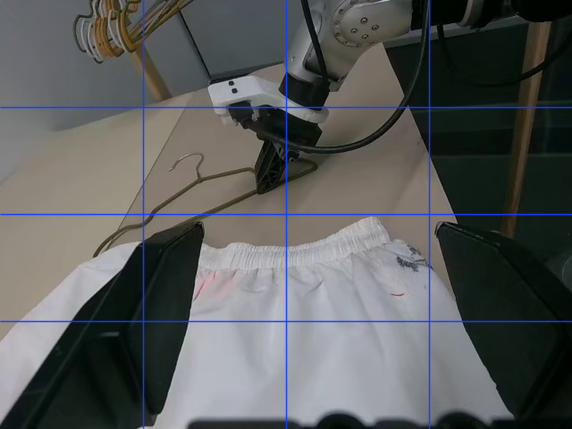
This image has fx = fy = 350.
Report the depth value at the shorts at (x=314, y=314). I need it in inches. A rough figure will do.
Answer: 10 inches
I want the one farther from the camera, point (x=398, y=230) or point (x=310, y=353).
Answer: Point (x=398, y=230)
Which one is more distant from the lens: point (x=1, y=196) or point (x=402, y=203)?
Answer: Point (x=1, y=196)
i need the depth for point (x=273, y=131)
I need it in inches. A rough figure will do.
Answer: 13 inches
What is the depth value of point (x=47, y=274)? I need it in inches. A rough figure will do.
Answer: 16 inches
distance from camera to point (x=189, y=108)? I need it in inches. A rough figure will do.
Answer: 26 inches
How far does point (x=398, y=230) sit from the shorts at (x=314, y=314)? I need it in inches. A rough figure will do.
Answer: 4 inches
